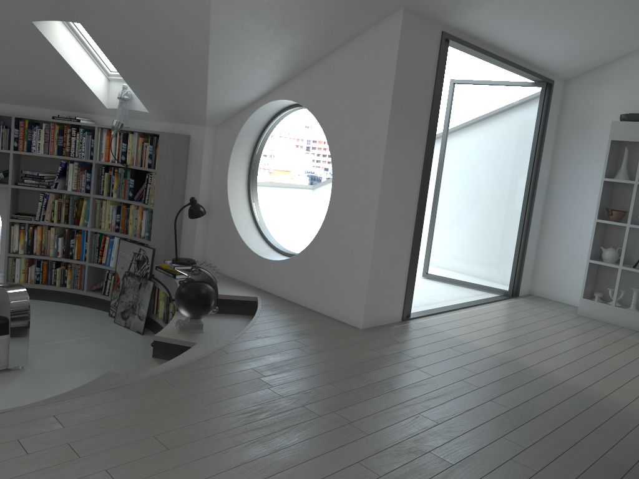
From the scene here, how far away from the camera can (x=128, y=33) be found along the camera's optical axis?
465 cm

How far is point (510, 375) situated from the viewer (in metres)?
3.72

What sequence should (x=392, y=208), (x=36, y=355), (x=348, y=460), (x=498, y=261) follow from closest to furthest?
(x=348, y=460) < (x=392, y=208) < (x=36, y=355) < (x=498, y=261)

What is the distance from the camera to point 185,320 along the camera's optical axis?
173 inches

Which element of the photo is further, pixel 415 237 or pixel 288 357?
pixel 415 237

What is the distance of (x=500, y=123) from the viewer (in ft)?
87.8

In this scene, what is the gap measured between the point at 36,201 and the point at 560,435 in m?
5.94

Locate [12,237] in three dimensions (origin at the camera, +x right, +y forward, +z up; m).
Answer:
(-3.45, 6.20, -0.17)

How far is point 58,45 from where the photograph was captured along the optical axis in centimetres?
548

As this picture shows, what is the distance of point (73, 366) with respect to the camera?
184 inches

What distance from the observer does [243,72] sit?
4.64m

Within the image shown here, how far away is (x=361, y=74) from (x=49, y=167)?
4082 mm

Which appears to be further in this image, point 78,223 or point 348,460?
point 78,223

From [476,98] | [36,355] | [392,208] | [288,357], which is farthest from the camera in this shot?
[476,98]

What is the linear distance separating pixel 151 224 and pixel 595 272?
24.0 meters

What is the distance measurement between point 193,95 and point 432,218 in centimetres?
312

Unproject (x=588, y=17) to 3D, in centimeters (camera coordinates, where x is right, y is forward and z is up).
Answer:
(231, 474, 176)

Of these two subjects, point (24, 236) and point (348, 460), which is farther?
point (24, 236)

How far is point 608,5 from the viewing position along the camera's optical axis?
458 cm

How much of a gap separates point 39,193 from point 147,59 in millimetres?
2567

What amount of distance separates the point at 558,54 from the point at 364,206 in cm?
273

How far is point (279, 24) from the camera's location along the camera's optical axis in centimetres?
399

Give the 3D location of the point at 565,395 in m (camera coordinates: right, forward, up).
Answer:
(1.54, 3.47, -1.08)
